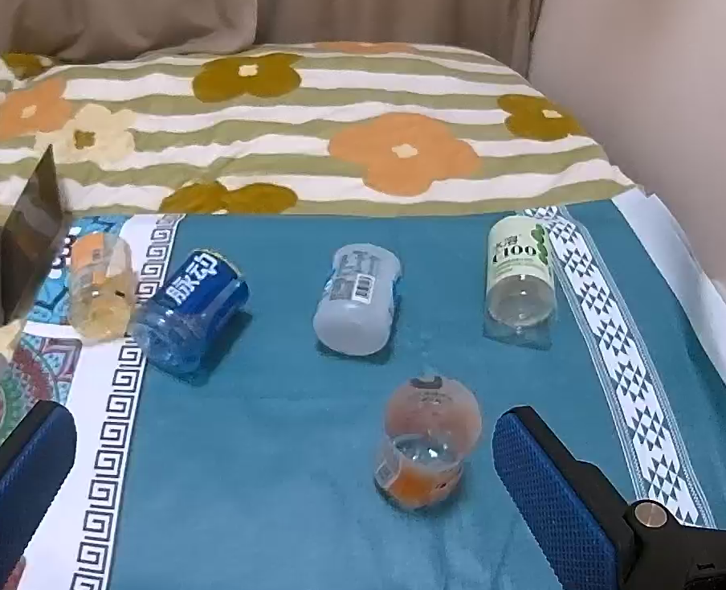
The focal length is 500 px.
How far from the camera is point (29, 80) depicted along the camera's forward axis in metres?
1.14

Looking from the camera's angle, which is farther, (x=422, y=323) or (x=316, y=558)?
(x=422, y=323)

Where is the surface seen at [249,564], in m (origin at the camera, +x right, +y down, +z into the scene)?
(-0.074, 0.193, 0.308)

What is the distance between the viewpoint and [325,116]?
3.530 ft

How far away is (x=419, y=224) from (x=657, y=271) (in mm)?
293

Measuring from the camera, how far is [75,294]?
37.1cm

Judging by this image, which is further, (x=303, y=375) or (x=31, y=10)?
(x=31, y=10)

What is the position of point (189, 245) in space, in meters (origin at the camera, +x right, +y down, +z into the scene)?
(-0.181, -0.052, 0.493)

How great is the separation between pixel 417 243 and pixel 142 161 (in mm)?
735

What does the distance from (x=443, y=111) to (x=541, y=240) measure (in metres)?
0.80

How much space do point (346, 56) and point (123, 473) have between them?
1.22 meters

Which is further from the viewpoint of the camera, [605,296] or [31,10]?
[31,10]

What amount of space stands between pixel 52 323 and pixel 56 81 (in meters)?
1.07

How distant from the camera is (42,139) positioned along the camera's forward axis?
3.156 ft

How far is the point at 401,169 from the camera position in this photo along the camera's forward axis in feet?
3.15

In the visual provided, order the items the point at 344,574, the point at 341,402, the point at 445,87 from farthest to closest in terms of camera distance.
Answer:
the point at 445,87
the point at 341,402
the point at 344,574

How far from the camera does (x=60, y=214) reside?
0.82 m

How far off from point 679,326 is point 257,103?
98.9 centimetres

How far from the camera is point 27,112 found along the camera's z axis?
40.08 inches

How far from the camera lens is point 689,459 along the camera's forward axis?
358 millimetres

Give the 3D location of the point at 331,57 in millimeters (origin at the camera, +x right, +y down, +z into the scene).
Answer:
(-70, -639, 1228)

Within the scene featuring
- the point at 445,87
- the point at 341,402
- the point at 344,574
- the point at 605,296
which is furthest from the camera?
the point at 445,87

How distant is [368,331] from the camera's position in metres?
0.39
